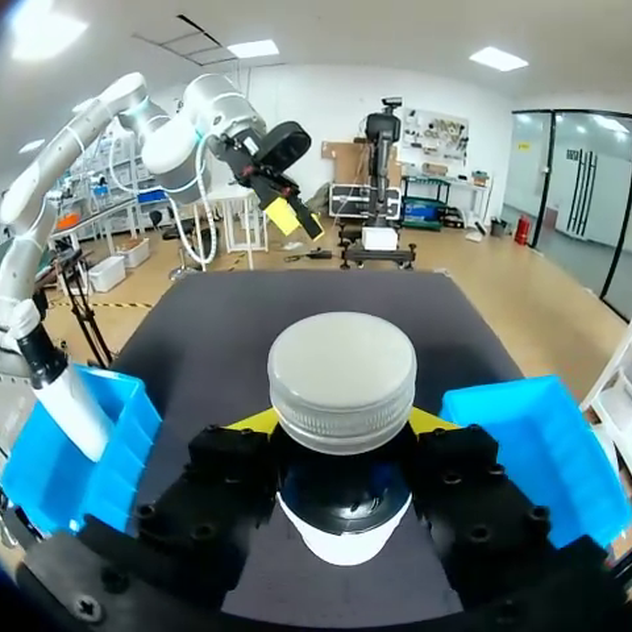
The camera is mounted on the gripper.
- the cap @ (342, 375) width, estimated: 41 mm
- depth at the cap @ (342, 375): 74 mm
